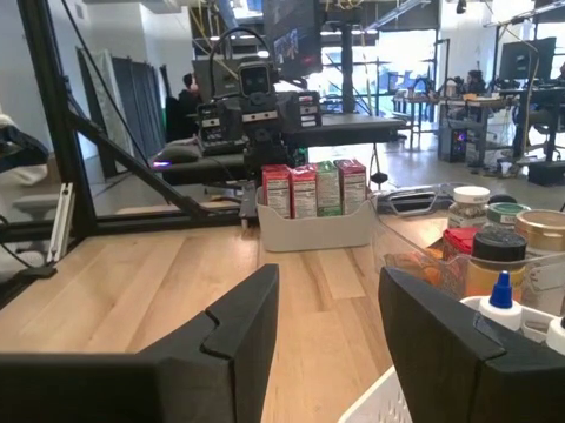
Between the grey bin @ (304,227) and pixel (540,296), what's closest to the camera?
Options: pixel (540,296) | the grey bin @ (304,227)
pixel (540,296)
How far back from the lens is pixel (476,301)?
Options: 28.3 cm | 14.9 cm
28.3 cm
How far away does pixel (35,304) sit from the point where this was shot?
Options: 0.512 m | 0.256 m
0.512 m
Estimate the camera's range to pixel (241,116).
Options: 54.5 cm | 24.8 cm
54.5 cm
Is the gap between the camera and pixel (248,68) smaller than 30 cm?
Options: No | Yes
No
